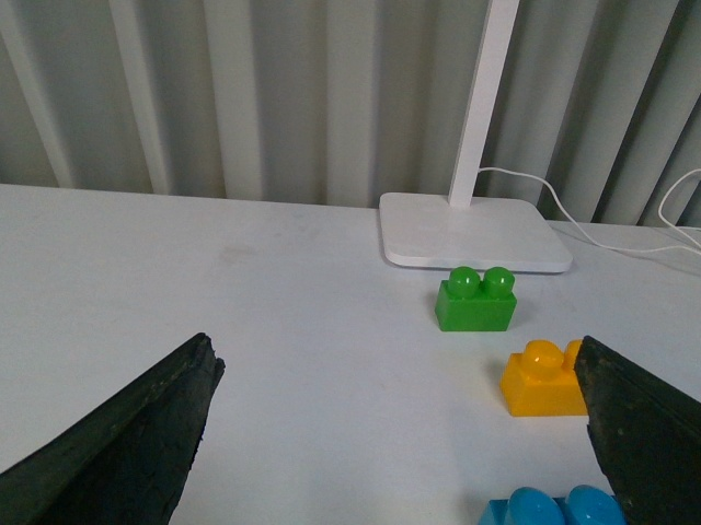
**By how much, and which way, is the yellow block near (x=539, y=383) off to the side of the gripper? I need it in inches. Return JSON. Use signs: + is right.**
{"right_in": 4.9}

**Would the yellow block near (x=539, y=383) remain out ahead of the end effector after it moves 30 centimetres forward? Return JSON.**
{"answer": false}

